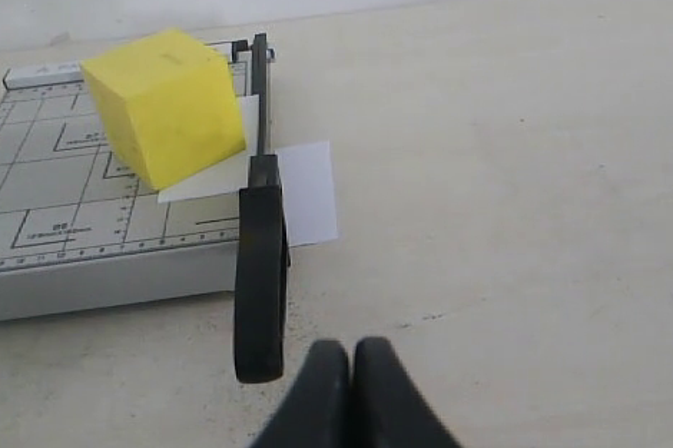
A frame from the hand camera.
For my lab report, what is the width of the yellow cube located at [161, 88]? Around 80 mm across.
What's the distance between the yellow cube located at [161, 88] and the white paper located at [307, 179]? About 122 mm.
I'd like to know which is nearer the camera: the yellow cube located at [161, 88] or the white paper located at [307, 179]. Pretty sure it's the yellow cube.
